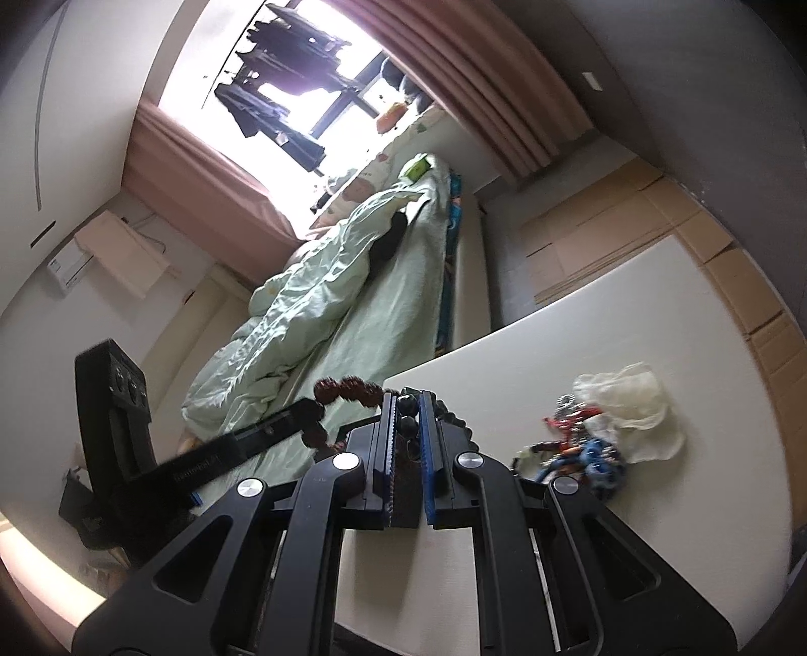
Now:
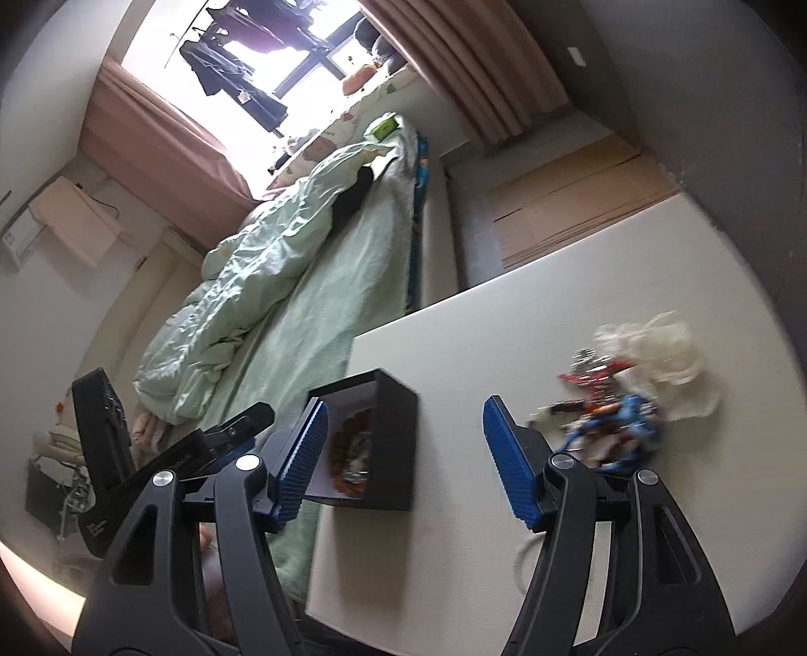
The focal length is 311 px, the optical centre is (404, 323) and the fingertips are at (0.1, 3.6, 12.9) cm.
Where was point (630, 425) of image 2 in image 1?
[588, 466]
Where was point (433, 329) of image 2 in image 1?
[448, 376]
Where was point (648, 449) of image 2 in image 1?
[606, 488]
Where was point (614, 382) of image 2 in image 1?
[584, 427]
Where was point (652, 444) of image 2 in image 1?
[610, 483]
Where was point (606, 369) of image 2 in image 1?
[580, 414]
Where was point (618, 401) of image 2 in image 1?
[583, 444]
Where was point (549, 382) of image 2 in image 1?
[537, 425]
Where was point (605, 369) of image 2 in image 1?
[579, 414]
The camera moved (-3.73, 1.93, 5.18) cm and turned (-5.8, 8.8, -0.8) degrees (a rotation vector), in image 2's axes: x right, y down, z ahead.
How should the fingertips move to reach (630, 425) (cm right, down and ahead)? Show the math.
Match in image 1: (588, 466)
Lens distortion: too large to triangulate
Depth ≈ 13.4 cm
Right of the camera ≈ 12.8 cm
Down from the camera ≈ 5.8 cm
Offset = (right, down, depth) − fingertips = (12.8, 5.8, 13.4) − (0.1, 3.6, 12.9) = (12.7, 2.2, 0.5) cm
Between the fingers? no
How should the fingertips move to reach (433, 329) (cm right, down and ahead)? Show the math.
Match in image 1: (448, 376)
Lens distortion: small
With the camera's turn undone = (448, 376) rotated by (5.8, -8.8, 0.8) degrees = (399, 344)
Shift in x = 399 − 433 = -34 px
Pixels from centre = 399 − 404 = -5 px
Depth = (focal length × move right − pixels from centre × move ahead) ÷ shift = (311 × (-3.73) − (-5) × 5.18) ÷ (-34) = (-1160.03 − (-25.9)) ÷ (-34) = -1134.13 ÷ (-34) = 33.4 cm
Right of the camera = (x − centre x) × depth ÷ focal length = (433 − 404) × 33.4 ÷ 311 = 3.1 cm
Down from the camera = (y − centre y) × depth ÷ focal length = (329 − 323) × 33.4 ÷ 311 = 0.6 cm
Offset = (right, down, depth) − fingertips = (3.1, 0.6, 33.4) − (0.1, 3.6, 12.9) = (3.0, -3.0, 20.5) cm
Between the fingers? no
